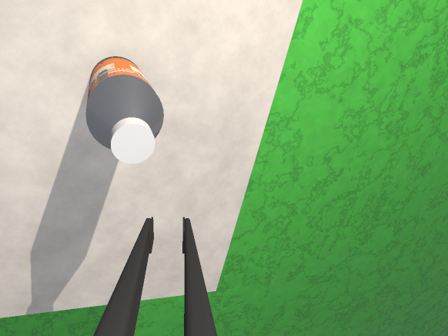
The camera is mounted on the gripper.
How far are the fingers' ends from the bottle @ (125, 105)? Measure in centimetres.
9.4

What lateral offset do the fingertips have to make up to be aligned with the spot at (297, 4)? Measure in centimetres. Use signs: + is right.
15.9

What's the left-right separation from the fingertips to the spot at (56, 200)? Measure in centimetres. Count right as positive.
-17.1

